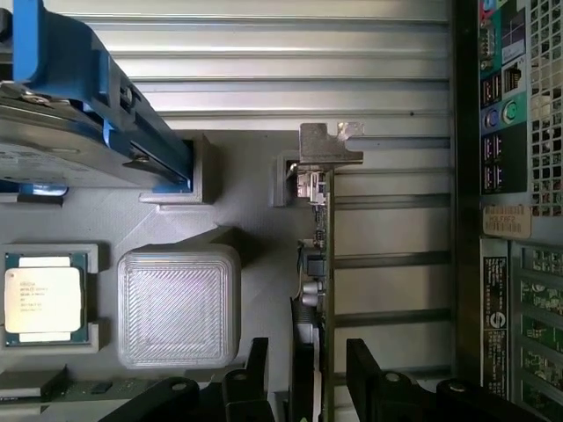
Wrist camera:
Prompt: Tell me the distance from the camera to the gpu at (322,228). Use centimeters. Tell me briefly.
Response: Around 15.6 cm.

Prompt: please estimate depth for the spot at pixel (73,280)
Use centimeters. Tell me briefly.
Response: 20.0 cm.

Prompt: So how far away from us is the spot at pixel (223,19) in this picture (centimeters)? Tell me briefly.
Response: 22.6 cm.

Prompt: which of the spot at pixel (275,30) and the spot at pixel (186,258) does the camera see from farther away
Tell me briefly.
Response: Probably the spot at pixel (275,30).

